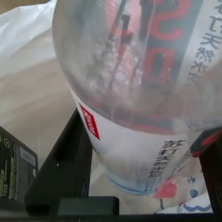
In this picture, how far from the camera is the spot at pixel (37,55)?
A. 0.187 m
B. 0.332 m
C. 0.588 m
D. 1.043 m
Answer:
B
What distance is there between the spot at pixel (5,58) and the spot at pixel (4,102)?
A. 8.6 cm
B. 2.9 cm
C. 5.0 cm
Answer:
A
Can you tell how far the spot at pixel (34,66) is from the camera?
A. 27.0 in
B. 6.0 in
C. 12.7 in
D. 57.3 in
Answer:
C
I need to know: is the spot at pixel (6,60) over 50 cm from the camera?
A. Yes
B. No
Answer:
B
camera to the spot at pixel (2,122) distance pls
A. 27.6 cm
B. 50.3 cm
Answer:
A
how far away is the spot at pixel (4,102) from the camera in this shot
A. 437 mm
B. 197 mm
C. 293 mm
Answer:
C
